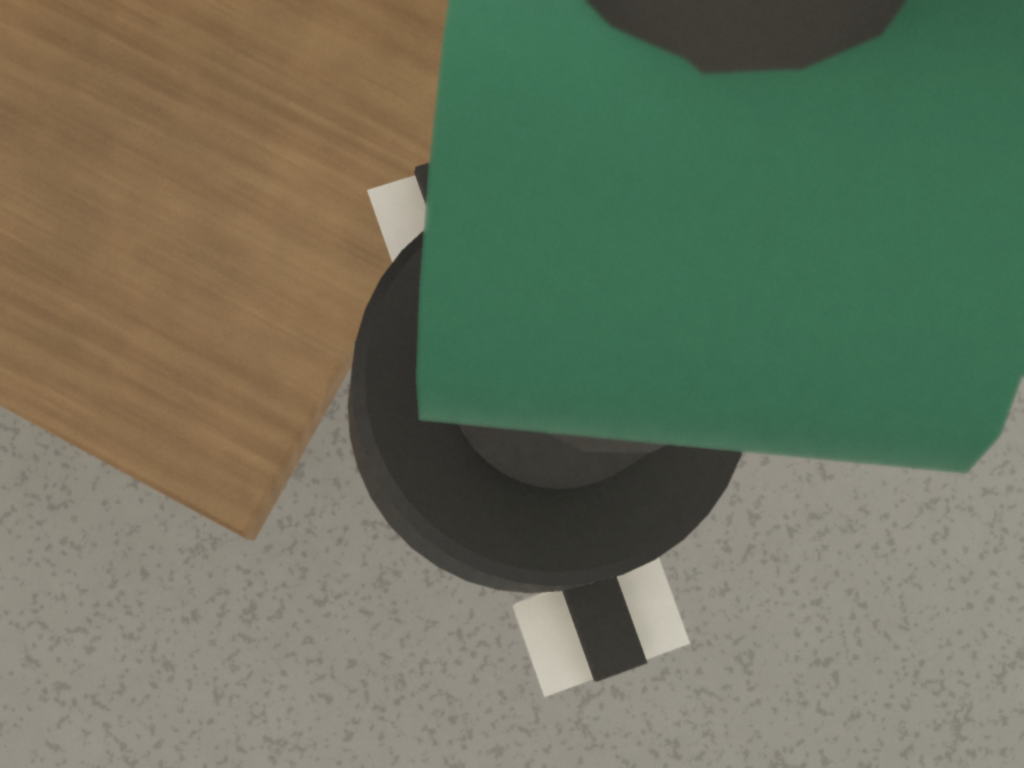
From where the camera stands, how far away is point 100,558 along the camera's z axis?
138.1 cm

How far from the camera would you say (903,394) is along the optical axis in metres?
0.192

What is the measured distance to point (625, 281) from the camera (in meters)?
0.186

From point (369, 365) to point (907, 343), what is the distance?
0.579 ft

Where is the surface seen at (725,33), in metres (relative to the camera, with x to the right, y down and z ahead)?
(0.023, -0.038, 0.183)

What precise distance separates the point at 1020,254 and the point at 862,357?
0.020m

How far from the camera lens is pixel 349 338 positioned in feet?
2.251

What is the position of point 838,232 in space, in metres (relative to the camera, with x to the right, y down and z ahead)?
(0.035, -0.016, 0.183)

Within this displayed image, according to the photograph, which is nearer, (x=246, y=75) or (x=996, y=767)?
(x=246, y=75)

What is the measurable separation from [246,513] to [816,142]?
51.8cm

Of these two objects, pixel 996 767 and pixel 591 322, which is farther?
pixel 996 767

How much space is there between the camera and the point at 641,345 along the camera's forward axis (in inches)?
7.49

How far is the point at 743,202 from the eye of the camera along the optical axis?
7.19 inches

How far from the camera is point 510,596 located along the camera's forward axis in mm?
1378

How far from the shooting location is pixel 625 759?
1361mm

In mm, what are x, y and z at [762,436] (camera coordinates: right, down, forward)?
(30, 6, 203)

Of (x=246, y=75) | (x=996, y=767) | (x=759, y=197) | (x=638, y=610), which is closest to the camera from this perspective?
(x=759, y=197)

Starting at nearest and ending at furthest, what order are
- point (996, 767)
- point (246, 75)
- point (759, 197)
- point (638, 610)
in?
point (759, 197)
point (638, 610)
point (246, 75)
point (996, 767)

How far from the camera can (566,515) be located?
348 mm

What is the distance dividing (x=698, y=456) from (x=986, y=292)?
0.170 metres

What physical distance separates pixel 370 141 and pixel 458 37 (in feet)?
1.702

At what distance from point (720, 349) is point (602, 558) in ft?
0.532
